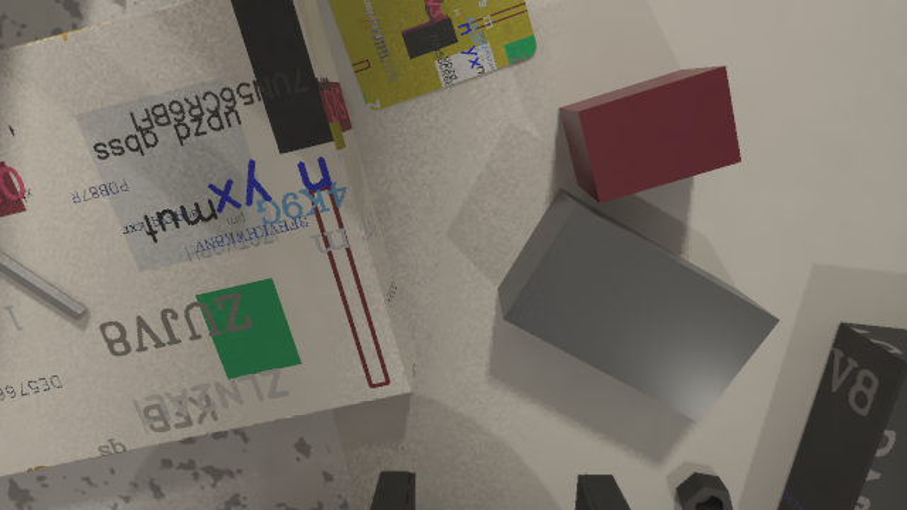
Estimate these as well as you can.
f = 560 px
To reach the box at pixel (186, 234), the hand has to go left.
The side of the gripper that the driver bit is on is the left.
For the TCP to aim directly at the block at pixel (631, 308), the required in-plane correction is 43 millimetres to the right and 21 millimetres up.
